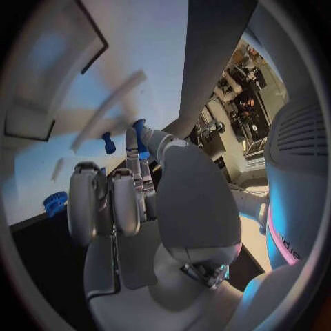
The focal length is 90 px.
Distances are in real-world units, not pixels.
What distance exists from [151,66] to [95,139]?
92 millimetres

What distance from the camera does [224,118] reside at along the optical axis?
2.550 meters

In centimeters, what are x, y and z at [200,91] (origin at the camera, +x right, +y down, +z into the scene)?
(8.1, -12.8, 17.0)

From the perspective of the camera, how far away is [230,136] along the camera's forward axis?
8.502ft

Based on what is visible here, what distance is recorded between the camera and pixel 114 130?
4.27 inches

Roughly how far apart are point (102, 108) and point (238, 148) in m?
3.690

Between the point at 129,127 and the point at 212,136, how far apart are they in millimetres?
1574

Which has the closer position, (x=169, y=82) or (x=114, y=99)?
(x=114, y=99)

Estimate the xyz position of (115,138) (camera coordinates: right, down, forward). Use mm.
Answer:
(-70, -32, 124)

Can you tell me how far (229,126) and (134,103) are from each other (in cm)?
350.2

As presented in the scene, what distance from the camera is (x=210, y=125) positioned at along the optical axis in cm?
135.4

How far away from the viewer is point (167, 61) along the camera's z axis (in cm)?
7.1

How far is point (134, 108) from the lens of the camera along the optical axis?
0.335ft

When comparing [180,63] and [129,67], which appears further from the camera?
[180,63]

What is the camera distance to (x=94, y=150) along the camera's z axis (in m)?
0.112

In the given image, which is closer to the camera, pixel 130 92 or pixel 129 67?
pixel 129 67

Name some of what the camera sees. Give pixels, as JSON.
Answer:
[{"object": "blue peg", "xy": [138, 133]}]

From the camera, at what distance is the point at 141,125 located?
0.122 meters
